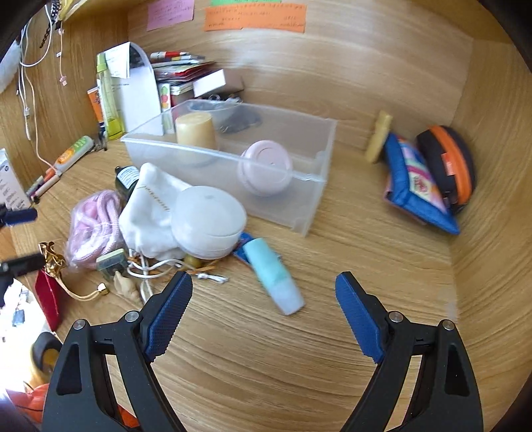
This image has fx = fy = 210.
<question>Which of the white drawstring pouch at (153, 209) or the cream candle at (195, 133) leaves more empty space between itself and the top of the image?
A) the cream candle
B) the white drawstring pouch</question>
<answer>B</answer>
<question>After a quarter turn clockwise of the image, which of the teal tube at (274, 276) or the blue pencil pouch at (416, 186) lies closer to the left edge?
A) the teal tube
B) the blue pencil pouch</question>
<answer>A</answer>
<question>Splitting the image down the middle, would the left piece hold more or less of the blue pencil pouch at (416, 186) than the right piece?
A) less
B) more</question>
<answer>A</answer>
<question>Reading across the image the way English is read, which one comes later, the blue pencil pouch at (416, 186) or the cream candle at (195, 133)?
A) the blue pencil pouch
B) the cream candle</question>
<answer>A</answer>
